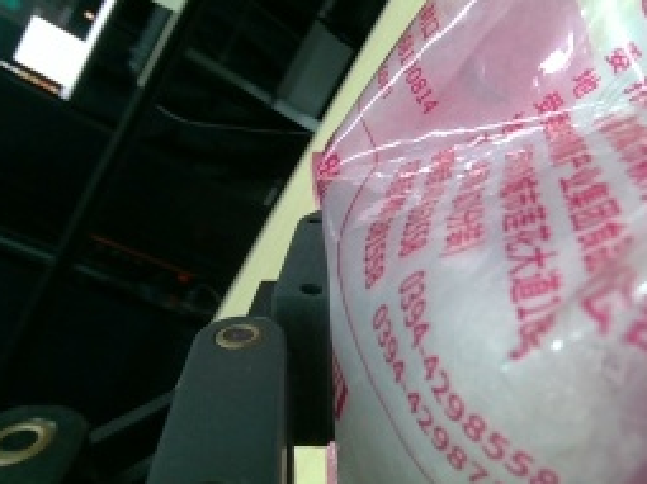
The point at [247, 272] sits fifty-one centimetres from the camera.
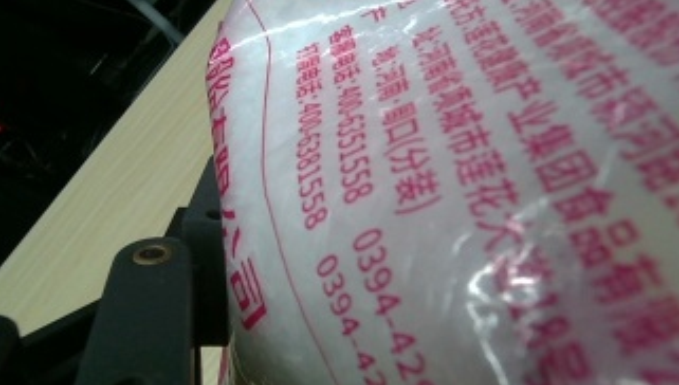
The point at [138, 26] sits one hundred seventy-three centimetres from the camera.
